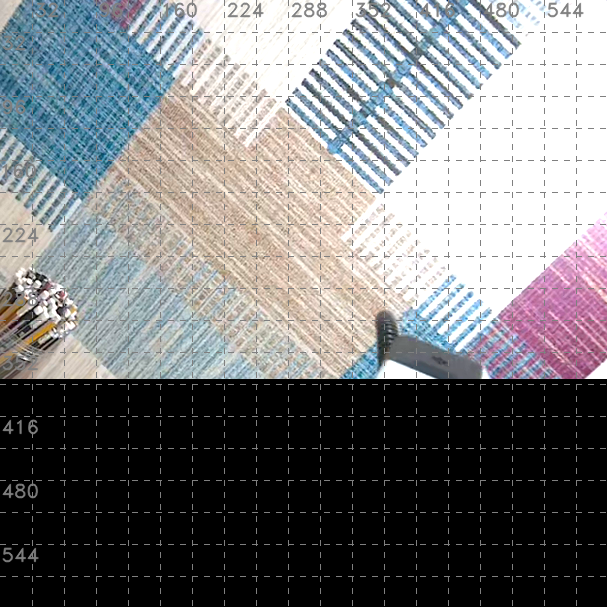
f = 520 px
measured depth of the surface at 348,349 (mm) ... 695
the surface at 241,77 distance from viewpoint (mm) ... 674
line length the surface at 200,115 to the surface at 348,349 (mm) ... 339
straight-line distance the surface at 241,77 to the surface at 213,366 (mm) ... 352
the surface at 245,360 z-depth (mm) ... 679
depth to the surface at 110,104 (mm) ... 655
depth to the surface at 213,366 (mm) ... 674
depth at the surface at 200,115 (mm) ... 668
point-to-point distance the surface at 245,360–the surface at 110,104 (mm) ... 361
